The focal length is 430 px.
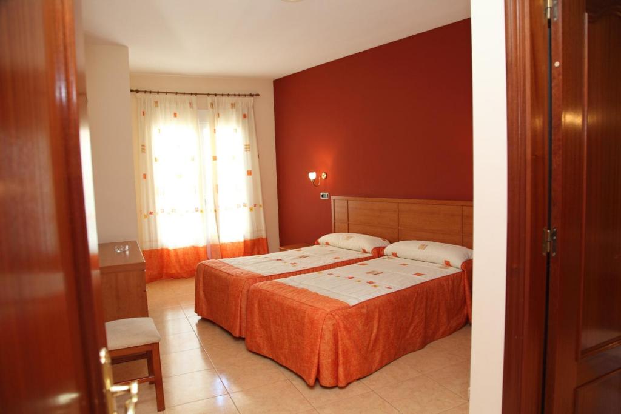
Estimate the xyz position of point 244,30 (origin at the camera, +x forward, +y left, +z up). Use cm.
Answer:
(404, 62, 166)

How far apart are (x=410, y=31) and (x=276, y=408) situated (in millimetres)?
3551

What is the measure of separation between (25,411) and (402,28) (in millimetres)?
4290

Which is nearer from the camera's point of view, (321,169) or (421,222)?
(421,222)

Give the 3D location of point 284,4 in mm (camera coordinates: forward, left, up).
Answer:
(3400, 203, 1597)

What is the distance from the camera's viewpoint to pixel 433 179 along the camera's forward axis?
4305 mm

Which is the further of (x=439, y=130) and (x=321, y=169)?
(x=321, y=169)

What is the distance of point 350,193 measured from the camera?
5.31m

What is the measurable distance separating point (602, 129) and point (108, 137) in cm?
413

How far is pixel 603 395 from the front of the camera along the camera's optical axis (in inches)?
64.8

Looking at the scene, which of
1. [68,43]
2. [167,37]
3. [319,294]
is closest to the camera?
[68,43]

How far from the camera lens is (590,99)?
4.93 ft

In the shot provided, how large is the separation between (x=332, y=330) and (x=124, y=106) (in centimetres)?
312

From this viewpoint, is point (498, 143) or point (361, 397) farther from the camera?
point (361, 397)

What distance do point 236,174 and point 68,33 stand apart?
5620mm

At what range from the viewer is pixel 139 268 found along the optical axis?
3311 millimetres

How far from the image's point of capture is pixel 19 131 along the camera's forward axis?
52 cm

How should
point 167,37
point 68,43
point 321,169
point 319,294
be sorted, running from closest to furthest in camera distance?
1. point 68,43
2. point 319,294
3. point 167,37
4. point 321,169

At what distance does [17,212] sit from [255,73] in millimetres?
5750

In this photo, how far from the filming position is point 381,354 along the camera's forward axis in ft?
9.77

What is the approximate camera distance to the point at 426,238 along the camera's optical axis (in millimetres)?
4309

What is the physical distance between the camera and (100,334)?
69 centimetres

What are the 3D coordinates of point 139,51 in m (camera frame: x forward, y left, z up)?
(4.57, 1.81, 1.65)
